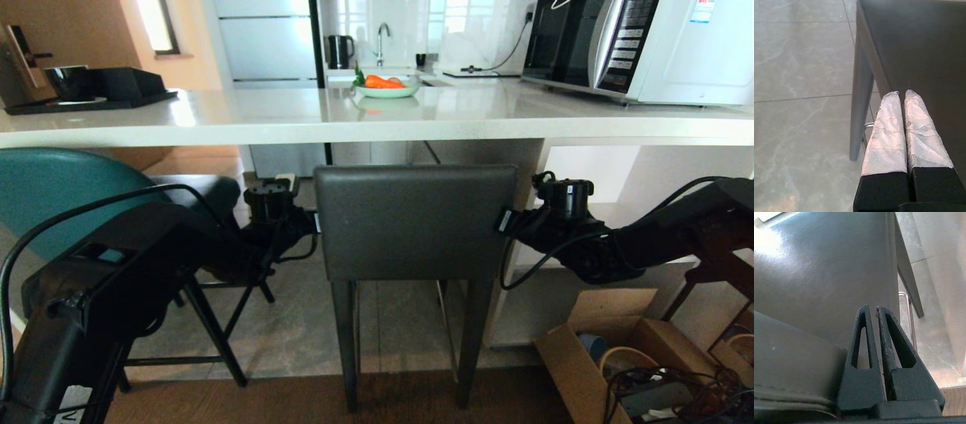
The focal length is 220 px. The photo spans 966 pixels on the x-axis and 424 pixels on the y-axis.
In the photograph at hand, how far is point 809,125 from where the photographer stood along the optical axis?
0.868 metres

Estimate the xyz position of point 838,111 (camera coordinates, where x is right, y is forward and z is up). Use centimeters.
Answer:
(-8.5, 91.2, -2.4)

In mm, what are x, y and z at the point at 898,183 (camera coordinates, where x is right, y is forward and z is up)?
(14, 78, -28)

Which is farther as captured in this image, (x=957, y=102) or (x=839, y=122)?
(x=839, y=122)

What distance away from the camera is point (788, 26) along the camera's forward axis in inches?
52.03

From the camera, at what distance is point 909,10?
34.8 cm

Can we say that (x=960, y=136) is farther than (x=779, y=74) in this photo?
No

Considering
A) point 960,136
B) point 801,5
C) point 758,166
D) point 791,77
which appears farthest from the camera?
point 801,5

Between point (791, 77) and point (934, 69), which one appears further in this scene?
point (791, 77)

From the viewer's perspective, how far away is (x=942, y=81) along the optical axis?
24.5 cm

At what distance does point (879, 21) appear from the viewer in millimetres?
317

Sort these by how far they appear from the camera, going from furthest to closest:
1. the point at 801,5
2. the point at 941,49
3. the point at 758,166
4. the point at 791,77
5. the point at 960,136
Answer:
the point at 801,5
the point at 791,77
the point at 758,166
the point at 941,49
the point at 960,136

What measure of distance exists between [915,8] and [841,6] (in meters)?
1.269

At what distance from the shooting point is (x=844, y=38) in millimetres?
1255

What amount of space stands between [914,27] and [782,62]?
924 millimetres

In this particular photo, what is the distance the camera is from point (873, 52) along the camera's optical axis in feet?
0.931

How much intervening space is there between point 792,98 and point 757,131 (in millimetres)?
194

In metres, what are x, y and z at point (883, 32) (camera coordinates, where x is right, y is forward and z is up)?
(0.033, 0.298, 0.100)

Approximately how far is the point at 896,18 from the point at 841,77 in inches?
28.77

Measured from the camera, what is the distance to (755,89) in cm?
99.5

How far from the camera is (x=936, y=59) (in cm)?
26.9

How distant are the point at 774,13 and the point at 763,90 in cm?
66.3

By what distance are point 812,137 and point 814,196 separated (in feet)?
0.724
